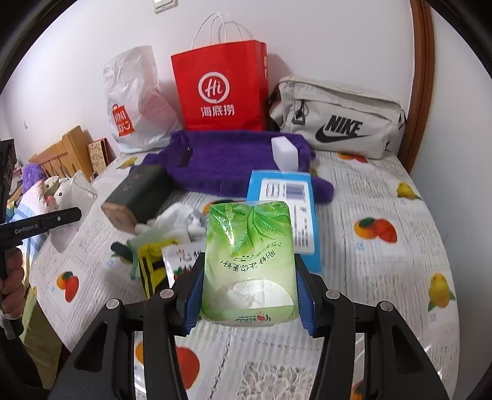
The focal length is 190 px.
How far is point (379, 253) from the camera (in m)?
0.224
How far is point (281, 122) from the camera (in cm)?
45.6
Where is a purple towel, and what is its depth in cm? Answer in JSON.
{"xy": [217, 163], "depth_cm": 40.8}
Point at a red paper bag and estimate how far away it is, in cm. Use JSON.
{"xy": [221, 81], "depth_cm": 38.0}
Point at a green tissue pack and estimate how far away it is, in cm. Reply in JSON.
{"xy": [250, 288], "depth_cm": 9.2}
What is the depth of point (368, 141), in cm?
37.9
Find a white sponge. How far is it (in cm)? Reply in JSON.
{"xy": [284, 152], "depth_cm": 31.1}
